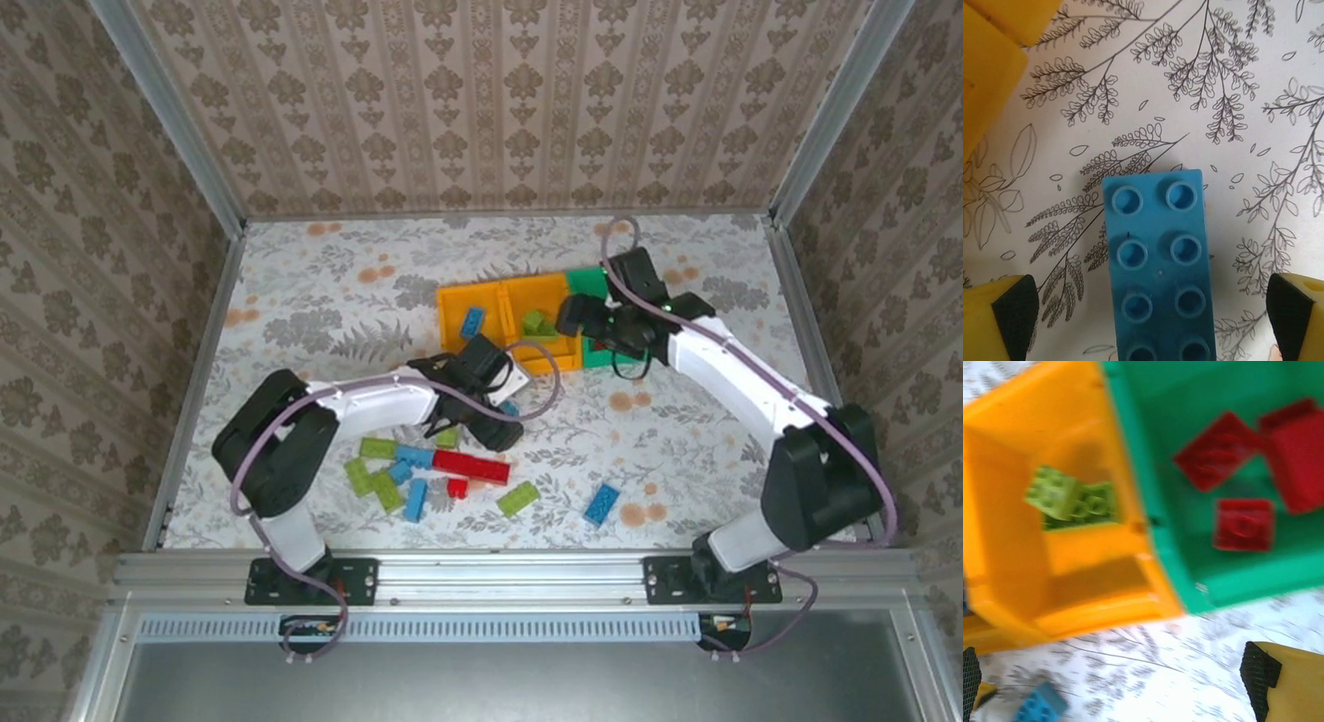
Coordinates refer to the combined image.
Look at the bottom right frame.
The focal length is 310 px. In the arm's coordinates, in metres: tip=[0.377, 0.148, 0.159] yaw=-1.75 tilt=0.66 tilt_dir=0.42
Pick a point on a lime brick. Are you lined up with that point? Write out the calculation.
Lime brick: at (1069, 495)
Where the gripper would land if lowered vertically: (1176, 612)
Error right in the picture ≈ -0.073 m
Error up in the picture ≈ 0.080 m
Picture right, in the arm's axes = (cos(yaw), sin(yaw)) = (cos(-1.75), sin(-1.75)) = (-0.178, -0.984)
Picture up, in the arm's axes = (-sin(yaw), cos(yaw)) = (0.984, -0.178)
Move = error right × picture right + error up × picture up = -0.073 × (-0.178, -0.984) + 0.080 × (0.984, -0.178) = (0.092, 0.058) m
Target = tip + move = (0.377, 0.148) + (0.092, 0.058) = (0.469, 0.206) m
Distance to move = √(0.092² + 0.058²) = 0.109 m
Lined up (within 0.02 m)? 0.109 ≥ 0.02, so no
